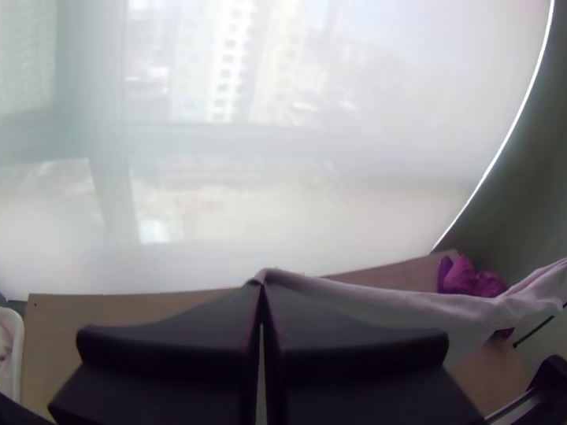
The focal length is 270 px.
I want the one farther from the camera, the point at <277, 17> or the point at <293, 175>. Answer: The point at <293, 175>.
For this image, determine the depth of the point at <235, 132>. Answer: 54.3 centimetres.
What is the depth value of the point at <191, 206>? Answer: 63.2 centimetres.
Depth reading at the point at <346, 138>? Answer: 64.0 centimetres.
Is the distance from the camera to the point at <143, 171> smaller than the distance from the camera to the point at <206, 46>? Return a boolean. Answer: False
